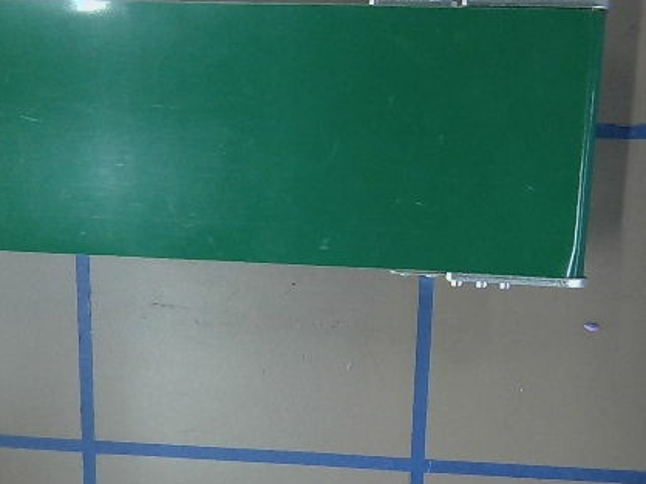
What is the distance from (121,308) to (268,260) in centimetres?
15.2

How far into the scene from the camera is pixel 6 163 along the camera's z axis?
440 mm

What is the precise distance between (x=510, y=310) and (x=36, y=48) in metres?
0.344

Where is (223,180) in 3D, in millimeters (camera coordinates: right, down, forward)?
(-59, -36, 426)

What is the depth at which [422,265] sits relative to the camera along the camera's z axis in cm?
41.9

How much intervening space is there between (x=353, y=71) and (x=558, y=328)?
229 mm

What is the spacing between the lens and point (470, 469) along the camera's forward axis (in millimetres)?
511

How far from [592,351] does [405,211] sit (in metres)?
0.183

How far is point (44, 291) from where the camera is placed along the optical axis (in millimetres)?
529

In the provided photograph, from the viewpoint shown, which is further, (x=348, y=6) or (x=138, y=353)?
(x=138, y=353)

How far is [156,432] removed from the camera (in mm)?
535

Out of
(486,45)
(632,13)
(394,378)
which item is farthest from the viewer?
(394,378)

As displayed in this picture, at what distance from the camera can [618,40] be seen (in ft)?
1.500

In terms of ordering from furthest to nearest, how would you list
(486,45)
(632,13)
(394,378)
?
(394,378), (632,13), (486,45)

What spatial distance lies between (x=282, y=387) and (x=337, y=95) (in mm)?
221

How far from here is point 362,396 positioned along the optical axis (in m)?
0.512

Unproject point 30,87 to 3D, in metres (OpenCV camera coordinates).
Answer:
(-0.172, -0.091, 0.433)

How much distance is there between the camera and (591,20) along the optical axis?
0.392 m

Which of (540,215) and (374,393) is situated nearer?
(540,215)

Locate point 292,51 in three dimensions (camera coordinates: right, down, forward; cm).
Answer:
(-1.7, -10.8, 41.2)

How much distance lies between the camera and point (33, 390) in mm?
542

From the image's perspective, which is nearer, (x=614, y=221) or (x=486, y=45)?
(x=486, y=45)

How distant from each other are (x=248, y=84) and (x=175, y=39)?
0.160ft
